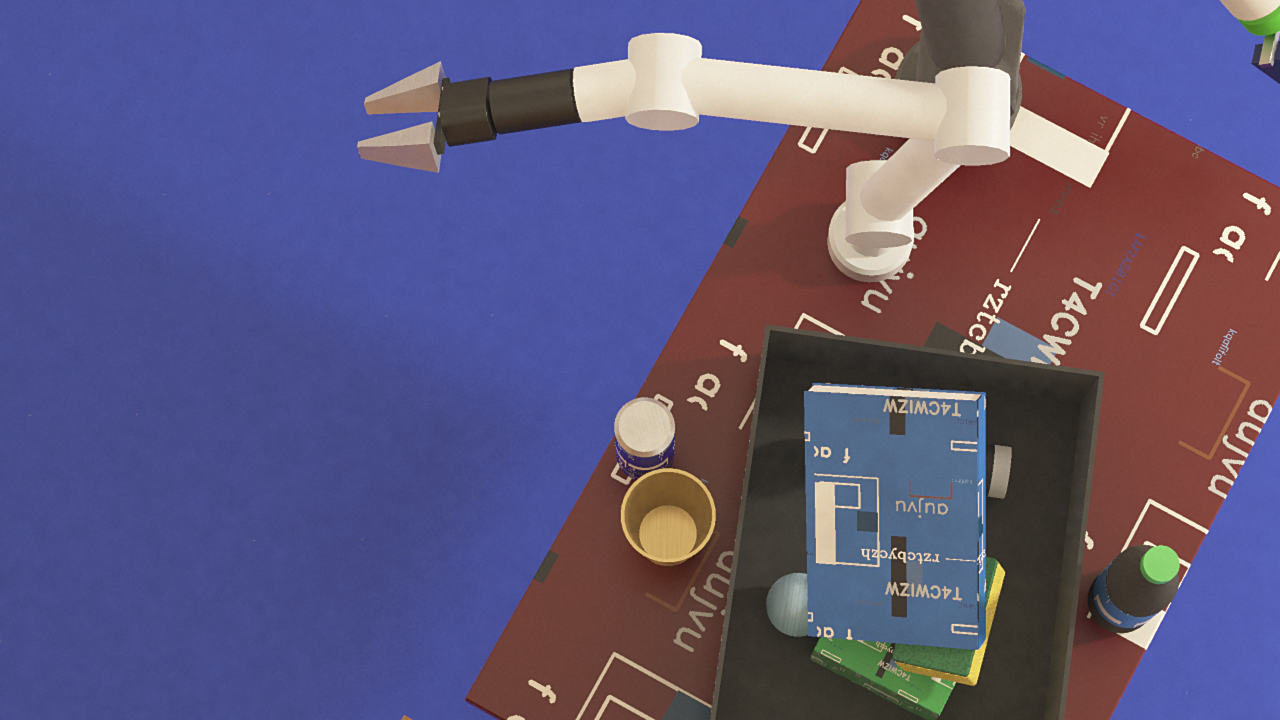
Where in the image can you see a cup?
[668, 516]

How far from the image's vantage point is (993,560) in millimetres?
2646

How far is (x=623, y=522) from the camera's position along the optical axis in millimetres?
2675

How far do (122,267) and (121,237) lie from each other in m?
0.04

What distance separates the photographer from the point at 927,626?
2630mm

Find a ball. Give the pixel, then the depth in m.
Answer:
(789,604), 2.710 m

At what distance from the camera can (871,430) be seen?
8.538 feet

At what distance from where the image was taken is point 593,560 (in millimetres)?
2778

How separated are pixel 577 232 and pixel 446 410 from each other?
0.833 feet

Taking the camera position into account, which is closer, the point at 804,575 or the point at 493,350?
the point at 804,575

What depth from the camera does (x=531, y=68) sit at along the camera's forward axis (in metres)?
3.54

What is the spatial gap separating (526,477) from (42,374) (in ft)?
1.84

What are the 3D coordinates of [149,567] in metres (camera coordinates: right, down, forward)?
(-0.548, 0.232, 3.424)

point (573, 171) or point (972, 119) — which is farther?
point (573, 171)

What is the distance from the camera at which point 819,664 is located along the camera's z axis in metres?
2.75

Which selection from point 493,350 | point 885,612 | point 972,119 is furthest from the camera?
point 493,350

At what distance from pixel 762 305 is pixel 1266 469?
34.15 inches

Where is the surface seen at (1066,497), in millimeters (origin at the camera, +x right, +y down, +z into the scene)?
(387, 125, 2784)

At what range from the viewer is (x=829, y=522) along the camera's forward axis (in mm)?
2635
